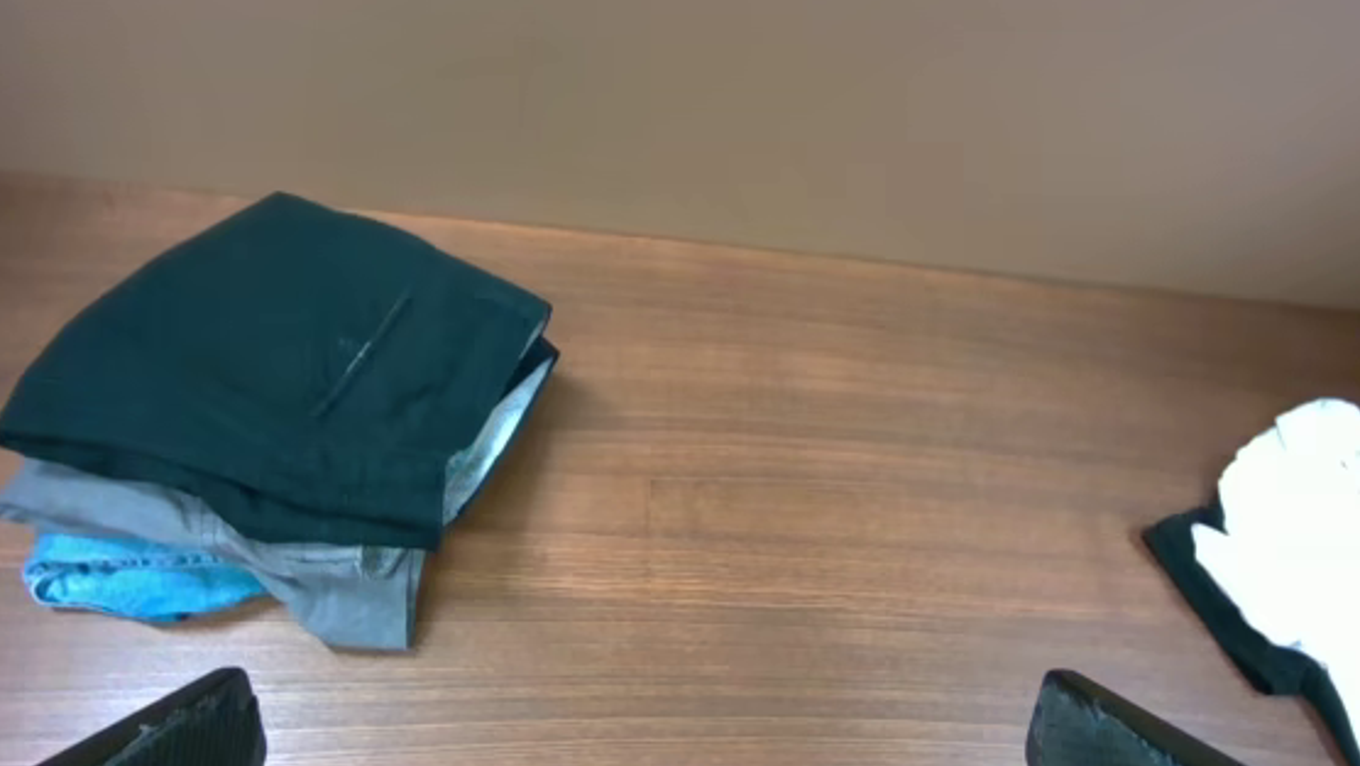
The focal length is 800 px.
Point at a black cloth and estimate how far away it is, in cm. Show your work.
Location: (277, 378)
Edge pixels: (99, 301), (474, 438)
Size in pixels = sqrt((474 - 99)**2 + (438 - 301)**2) = 399 px
Actual size ~ 25.5 cm
Depth = focal length * actual size / size in pixels = 800 * 25.5 / 399 = 51.1 cm
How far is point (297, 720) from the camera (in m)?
0.48
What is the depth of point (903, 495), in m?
0.65
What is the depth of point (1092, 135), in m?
0.69
